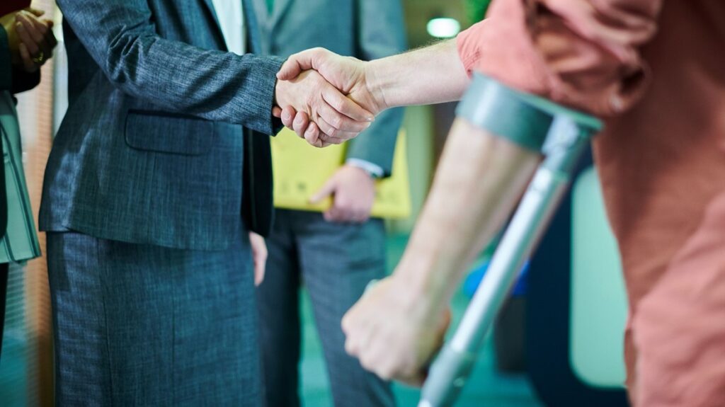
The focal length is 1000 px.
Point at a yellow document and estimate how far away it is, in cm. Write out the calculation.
Location: (321, 166)
Edges: (272, 165), (410, 190)
Size in the image = sqrt((410 - 272)**2 + (190 - 165)**2) = 140 px
Actual size ~ 24.4 cm
Distance = focal length * actual size / size in the image = 1000 * 24.4 / 140 = 174.3 cm
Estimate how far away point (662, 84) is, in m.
0.83
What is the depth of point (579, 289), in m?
2.27
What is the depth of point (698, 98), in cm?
82.6
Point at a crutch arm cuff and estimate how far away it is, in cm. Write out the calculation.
Location: (517, 114)
Edges: (461, 100), (597, 131)
Size in the image = sqrt((597 - 461)**2 + (131 - 100)**2) = 139 px
Actual size ~ 11.2 cm
Distance = focal length * actual size / size in the image = 1000 * 11.2 / 139 = 80.6 cm
